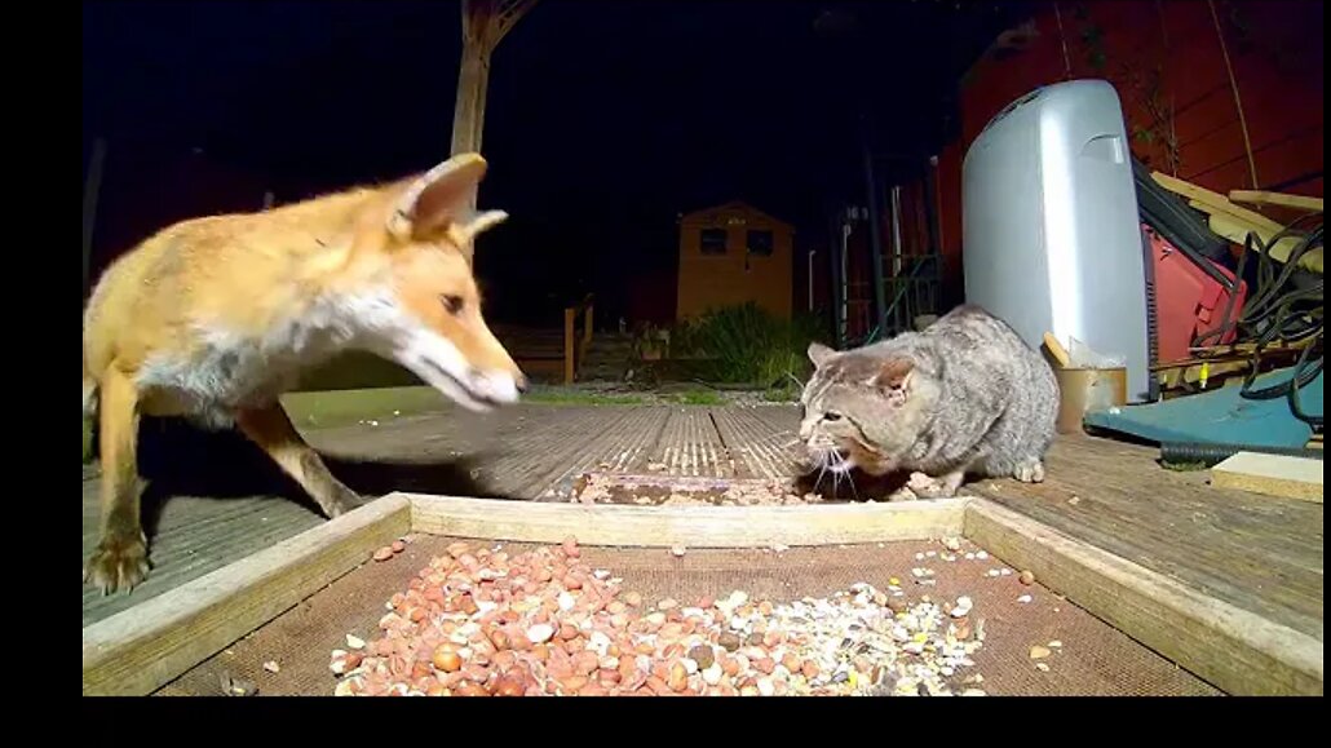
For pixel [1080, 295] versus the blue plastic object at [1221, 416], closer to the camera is the blue plastic object at [1221, 416].
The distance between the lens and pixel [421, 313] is 611 millimetres.
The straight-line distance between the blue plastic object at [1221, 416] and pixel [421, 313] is 1236 millimetres.
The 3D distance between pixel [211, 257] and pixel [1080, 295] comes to 1453 millimetres.
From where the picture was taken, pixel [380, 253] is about 618 millimetres away.
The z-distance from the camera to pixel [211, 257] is 630 millimetres.
